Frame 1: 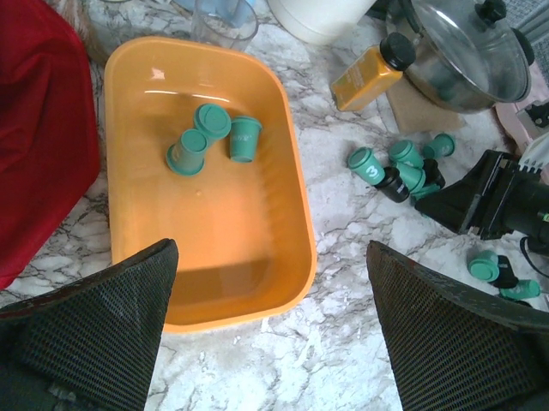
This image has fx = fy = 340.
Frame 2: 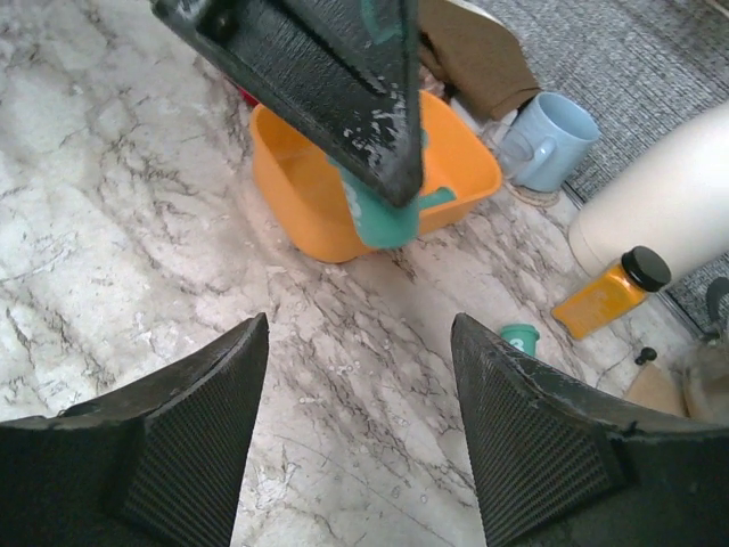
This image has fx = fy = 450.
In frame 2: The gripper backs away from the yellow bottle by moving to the left.
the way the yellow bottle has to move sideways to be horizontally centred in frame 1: left.
